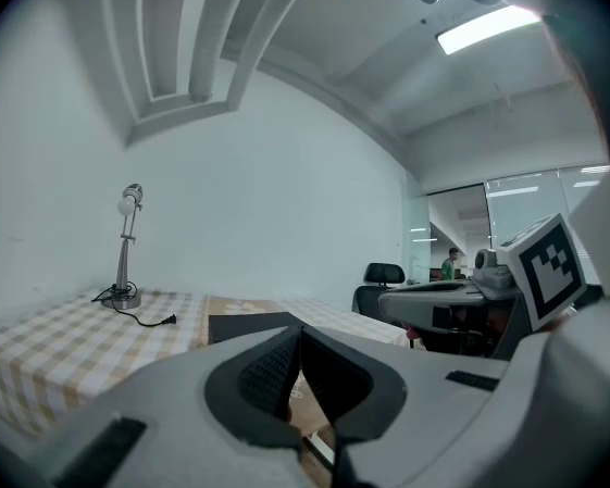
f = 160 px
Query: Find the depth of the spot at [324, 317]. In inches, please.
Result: 26.5 inches
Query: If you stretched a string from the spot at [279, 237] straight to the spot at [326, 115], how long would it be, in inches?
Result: 46.8 inches
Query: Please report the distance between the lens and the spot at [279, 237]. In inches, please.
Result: 37.1 inches
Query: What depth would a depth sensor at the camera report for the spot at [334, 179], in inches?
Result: 47.6 inches
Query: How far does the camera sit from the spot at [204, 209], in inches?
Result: 28.6 inches
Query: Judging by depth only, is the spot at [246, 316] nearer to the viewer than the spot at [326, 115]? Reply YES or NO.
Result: YES
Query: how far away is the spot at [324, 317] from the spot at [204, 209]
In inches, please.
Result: 30.2 inches
